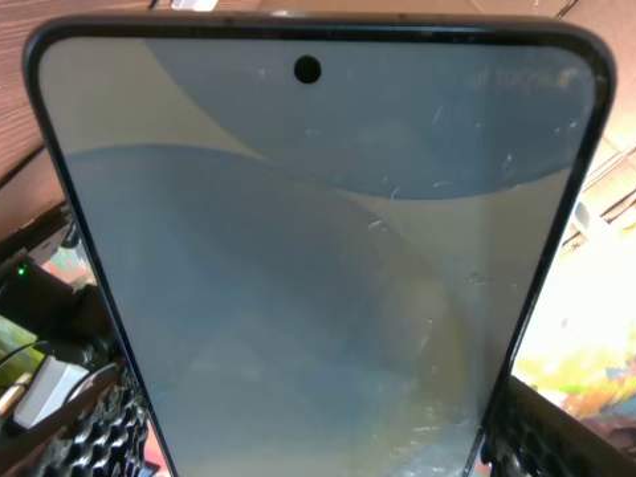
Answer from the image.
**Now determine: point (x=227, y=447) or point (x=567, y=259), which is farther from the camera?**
point (x=567, y=259)

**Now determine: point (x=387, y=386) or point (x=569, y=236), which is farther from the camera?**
point (x=569, y=236)

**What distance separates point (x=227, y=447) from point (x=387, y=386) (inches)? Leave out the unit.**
1.6

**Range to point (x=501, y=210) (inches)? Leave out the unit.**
2.5

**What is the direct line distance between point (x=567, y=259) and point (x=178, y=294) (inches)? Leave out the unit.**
46.9

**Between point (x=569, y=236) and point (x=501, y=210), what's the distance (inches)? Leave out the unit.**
44.6

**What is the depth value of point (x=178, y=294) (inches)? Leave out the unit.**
3.0

